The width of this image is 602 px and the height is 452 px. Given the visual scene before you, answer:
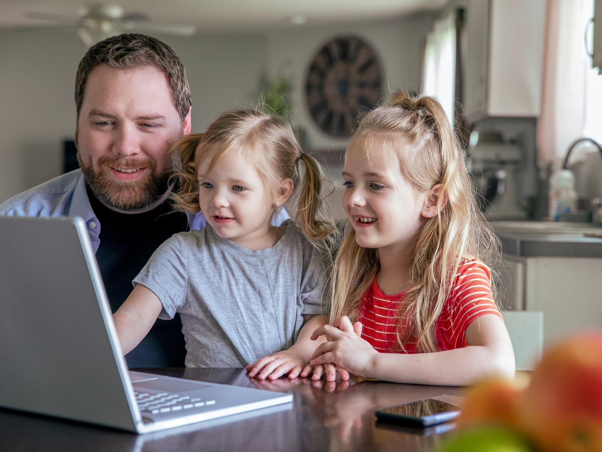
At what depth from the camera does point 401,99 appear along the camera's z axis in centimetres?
130

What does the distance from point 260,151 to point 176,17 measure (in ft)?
19.4

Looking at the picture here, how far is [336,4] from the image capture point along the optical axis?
6170 millimetres

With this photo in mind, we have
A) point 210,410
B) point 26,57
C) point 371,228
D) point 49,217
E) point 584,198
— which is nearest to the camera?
point 49,217

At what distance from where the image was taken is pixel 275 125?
4.43 feet

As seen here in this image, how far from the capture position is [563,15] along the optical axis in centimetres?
357

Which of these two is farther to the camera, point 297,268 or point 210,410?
point 297,268

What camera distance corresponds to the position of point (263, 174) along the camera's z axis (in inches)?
50.3

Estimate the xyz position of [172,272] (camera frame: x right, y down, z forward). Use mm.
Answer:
(-239, 87, 1233)

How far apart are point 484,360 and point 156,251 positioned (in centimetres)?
65

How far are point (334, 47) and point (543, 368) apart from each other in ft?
22.7

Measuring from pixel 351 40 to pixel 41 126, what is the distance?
3492 millimetres

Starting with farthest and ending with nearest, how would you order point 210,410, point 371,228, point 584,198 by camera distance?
point 584,198, point 371,228, point 210,410

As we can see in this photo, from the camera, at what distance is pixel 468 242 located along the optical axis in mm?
1250

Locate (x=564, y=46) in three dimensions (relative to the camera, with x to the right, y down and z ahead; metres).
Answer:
(1.45, -0.99, 3.60)

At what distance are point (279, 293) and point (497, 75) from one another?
2.78 metres

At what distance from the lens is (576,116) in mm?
3679

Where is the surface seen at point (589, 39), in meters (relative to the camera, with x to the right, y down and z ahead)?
(1.70, -1.09, 3.83)

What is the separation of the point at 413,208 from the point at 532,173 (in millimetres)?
3105

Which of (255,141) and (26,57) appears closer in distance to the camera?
(255,141)

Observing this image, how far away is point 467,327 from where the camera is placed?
3.48 feet

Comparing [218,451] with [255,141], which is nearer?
[218,451]

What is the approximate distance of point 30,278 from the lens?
61cm
